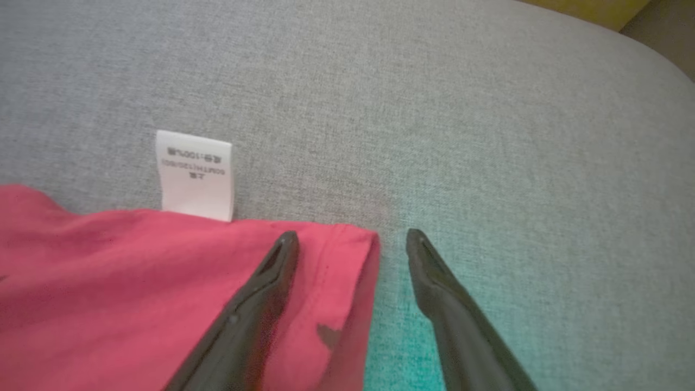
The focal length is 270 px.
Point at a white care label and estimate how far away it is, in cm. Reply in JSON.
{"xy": [194, 158], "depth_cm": 9.4}
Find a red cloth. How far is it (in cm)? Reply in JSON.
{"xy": [121, 277], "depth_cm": 8.8}
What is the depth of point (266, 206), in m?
0.114
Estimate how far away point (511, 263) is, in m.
0.119
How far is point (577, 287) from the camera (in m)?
0.120
